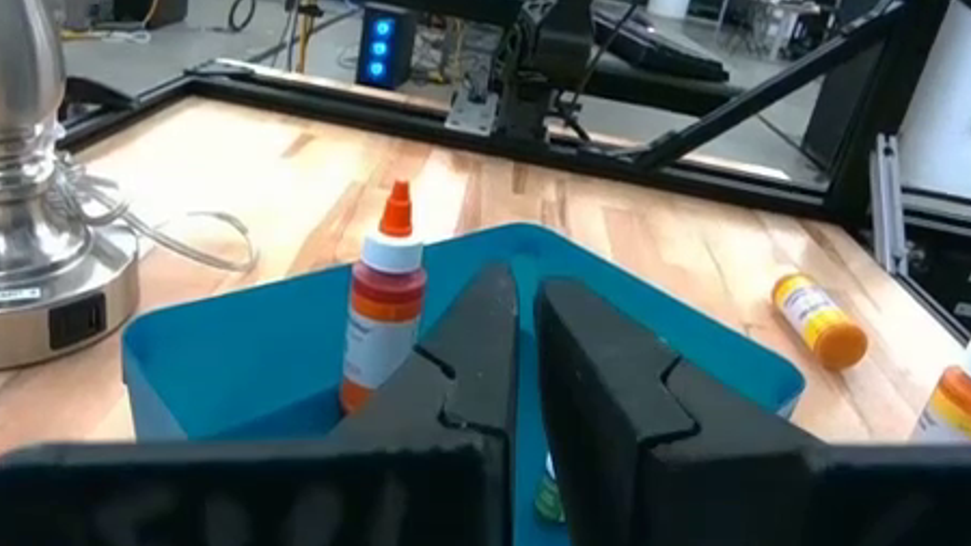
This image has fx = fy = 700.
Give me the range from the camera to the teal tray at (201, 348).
The teal tray at (201, 348) sits about 12.4 inches away.
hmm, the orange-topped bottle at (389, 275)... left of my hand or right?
That's left.
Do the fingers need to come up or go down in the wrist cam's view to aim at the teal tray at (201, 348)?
Move the hand down.
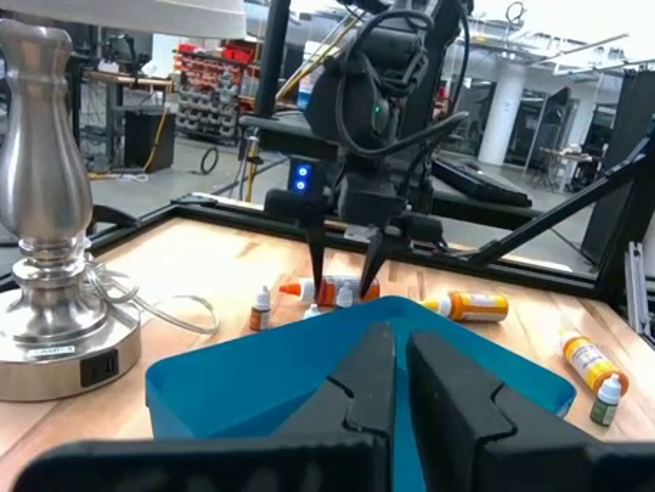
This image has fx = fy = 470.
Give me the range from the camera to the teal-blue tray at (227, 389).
The teal-blue tray at (227, 389) sits about 13.1 inches away.
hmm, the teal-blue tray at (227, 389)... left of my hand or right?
That's left.
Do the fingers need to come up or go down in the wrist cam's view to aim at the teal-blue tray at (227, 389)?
Move the hand down.
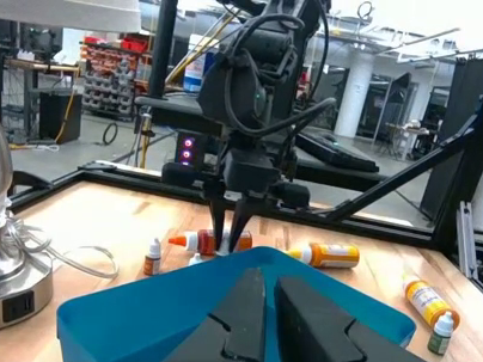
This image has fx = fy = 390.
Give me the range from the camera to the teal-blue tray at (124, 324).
The teal-blue tray at (124, 324) sits about 13.1 inches away.
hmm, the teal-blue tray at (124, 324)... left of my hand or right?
That's left.
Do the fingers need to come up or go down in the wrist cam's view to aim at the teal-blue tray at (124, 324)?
Move the hand down.
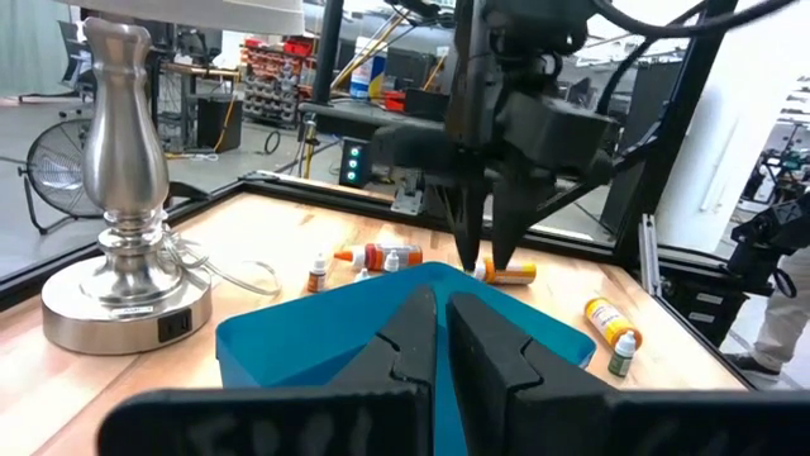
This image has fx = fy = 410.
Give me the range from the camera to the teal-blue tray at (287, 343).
The teal-blue tray at (287, 343) sits about 13.1 inches away.
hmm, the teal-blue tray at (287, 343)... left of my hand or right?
That's left.
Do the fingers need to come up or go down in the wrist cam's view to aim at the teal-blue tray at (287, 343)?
Move the hand down.
